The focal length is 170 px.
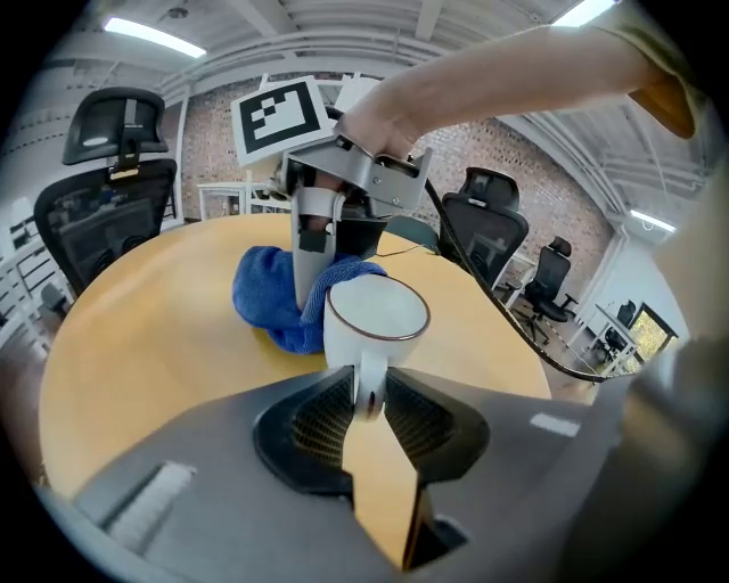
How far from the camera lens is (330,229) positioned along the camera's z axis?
4.39 inches

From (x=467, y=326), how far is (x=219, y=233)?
66.5cm

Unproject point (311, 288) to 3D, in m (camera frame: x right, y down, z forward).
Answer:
(-0.041, 0.002, 0.123)

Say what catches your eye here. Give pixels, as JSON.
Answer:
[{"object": "mug", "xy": [375, 318]}]

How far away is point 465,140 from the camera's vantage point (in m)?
1.673

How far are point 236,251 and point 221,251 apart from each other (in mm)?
38

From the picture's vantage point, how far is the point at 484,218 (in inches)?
28.77

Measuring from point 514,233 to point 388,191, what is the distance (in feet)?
2.819

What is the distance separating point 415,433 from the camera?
0.223ft

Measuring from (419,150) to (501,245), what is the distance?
6.216 feet

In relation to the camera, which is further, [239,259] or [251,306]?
[239,259]

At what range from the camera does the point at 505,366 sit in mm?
215

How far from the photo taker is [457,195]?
82.5 centimetres

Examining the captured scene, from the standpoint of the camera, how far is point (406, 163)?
111mm

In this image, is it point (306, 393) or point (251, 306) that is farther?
point (251, 306)

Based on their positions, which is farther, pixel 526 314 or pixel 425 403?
pixel 526 314

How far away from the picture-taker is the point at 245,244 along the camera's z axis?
0.373m

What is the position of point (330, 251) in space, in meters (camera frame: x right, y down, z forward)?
(-0.025, -0.024, 0.118)
